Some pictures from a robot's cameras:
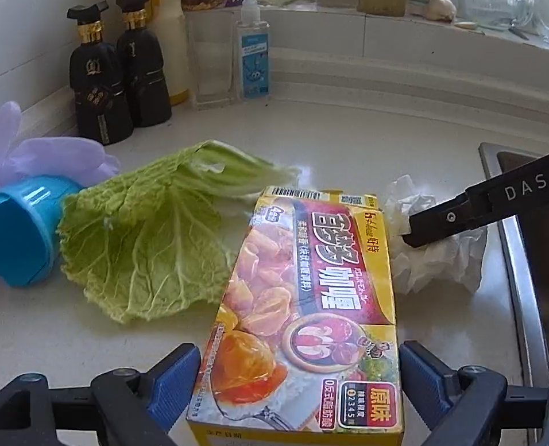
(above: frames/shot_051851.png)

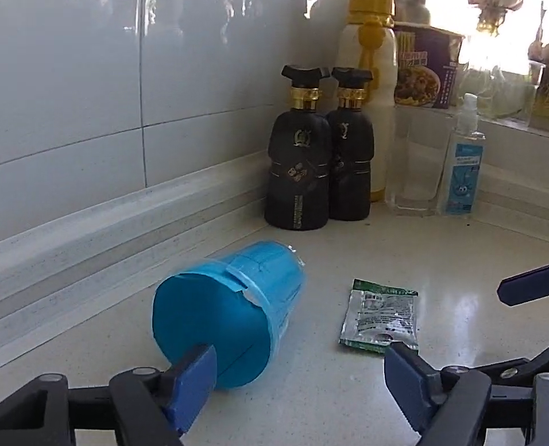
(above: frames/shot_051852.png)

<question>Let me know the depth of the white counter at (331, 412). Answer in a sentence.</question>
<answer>Relative to the camera, the white counter at (331, 412) sits at a depth of 19.4 centimetres.</answer>
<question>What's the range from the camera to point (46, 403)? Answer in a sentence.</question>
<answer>From the viewpoint of this photo, point (46, 403) is 7.3 centimetres away.</answer>
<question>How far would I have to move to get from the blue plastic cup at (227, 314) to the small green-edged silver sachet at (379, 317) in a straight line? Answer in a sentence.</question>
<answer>The straight-line distance between the blue plastic cup at (227, 314) and the small green-edged silver sachet at (379, 317) is 12.4 centimetres.</answer>
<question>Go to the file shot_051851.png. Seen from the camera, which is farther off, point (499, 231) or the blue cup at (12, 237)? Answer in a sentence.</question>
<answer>Seen from the camera, of point (499, 231) and the blue cup at (12, 237) the further one is point (499, 231).</answer>
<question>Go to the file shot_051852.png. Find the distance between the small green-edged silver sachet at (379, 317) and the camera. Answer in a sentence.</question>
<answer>Relative to the camera, the small green-edged silver sachet at (379, 317) sits at a depth of 26.5 centimetres.</answer>
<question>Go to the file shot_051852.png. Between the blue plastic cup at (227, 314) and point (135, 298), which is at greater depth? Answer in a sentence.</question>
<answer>Of the blue plastic cup at (227, 314) and point (135, 298), the one sitting further away is point (135, 298).</answer>
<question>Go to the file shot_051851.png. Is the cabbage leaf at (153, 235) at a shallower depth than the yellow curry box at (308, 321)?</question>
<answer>No.</answer>
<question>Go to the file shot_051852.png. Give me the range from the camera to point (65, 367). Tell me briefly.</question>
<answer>The camera's distance to point (65, 367) comes out to 21.3 centimetres.</answer>
